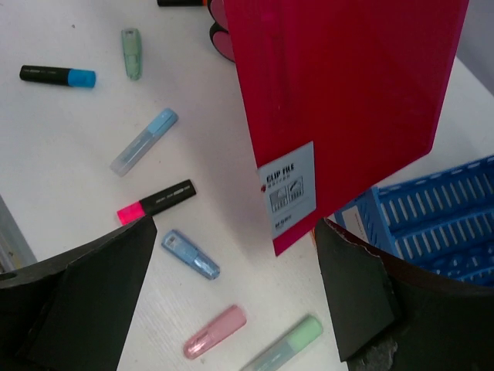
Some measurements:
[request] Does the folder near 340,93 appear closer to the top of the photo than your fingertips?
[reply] Yes.
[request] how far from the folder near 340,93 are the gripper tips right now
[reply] Around 15.1 centimetres to the folder near 340,93.
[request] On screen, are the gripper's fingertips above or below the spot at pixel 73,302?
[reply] In the photo, the gripper's fingertips are above the spot at pixel 73,302.
